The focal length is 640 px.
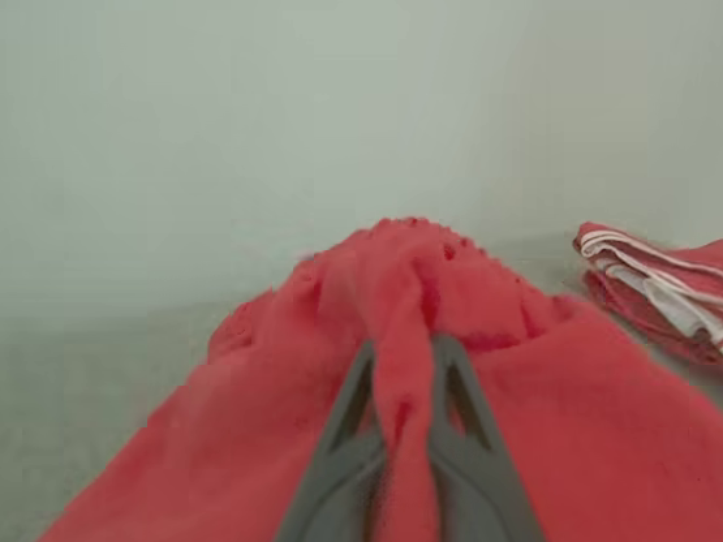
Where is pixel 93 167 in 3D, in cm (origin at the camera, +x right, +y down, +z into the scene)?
(-17.8, -6.8, 44.1)

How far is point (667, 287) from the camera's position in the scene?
14.53 inches

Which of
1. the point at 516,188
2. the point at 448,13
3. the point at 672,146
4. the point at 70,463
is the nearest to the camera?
the point at 70,463

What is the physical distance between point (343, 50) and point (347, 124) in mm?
58

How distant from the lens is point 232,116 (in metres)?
0.478

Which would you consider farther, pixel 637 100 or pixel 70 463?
pixel 637 100

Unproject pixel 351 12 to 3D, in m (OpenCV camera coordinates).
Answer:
(-0.006, -0.191, 0.493)

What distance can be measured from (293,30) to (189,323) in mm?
241

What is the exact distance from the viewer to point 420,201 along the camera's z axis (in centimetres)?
61.9

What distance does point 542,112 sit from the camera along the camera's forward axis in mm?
653

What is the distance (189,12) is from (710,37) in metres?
0.613

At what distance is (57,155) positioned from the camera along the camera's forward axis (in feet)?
1.397

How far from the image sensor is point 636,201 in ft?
2.700

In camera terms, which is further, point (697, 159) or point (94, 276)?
point (697, 159)

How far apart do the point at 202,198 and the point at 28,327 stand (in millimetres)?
156

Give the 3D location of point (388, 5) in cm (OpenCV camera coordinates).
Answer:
(2.3, -20.2, 50.8)

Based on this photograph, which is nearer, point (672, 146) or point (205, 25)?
point (205, 25)

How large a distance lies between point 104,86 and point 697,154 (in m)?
0.734

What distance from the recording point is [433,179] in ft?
2.018

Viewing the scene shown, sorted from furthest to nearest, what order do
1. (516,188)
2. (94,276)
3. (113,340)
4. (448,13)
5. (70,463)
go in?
(516,188) → (448,13) → (94,276) → (113,340) → (70,463)

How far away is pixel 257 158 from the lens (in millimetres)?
505

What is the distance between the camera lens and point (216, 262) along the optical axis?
52.6 centimetres

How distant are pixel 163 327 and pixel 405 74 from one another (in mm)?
315
